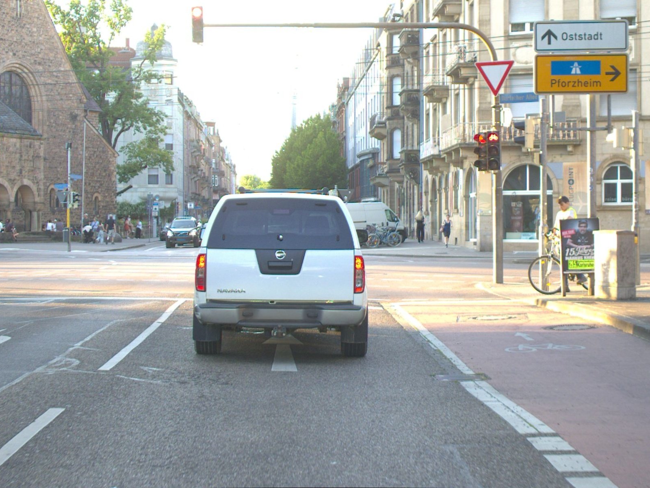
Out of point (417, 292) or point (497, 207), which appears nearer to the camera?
point (417, 292)

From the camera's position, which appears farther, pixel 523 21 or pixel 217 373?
pixel 523 21

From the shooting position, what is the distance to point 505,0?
198ft

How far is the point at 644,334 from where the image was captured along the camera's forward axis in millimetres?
16710

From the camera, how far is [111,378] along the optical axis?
12.7m

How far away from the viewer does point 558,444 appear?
30.2 feet

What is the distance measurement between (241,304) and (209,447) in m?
5.05

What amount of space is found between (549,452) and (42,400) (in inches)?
172

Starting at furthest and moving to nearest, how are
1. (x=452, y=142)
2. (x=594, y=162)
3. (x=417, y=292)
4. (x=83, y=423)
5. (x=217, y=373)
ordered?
(x=452, y=142) > (x=594, y=162) > (x=417, y=292) > (x=217, y=373) > (x=83, y=423)

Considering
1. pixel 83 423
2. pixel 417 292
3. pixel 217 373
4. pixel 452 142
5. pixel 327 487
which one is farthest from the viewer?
pixel 452 142

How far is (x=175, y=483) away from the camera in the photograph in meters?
7.86

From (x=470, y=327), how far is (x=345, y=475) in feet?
35.4

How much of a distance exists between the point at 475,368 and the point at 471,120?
53.7 m

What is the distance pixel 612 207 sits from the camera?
58.6 metres

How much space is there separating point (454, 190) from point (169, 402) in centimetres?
6300

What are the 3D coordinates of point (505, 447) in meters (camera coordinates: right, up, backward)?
(1.19, -1.32, -9.14)

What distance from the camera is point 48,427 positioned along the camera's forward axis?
9.79 meters

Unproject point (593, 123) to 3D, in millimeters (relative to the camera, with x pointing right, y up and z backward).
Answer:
(11352, 5069, -58794)

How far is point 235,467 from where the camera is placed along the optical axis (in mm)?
8360

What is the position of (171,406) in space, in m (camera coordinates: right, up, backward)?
(-1.21, -1.28, -11.00)

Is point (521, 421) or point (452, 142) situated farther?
point (452, 142)

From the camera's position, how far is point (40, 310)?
21.7 meters

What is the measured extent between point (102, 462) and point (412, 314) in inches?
518
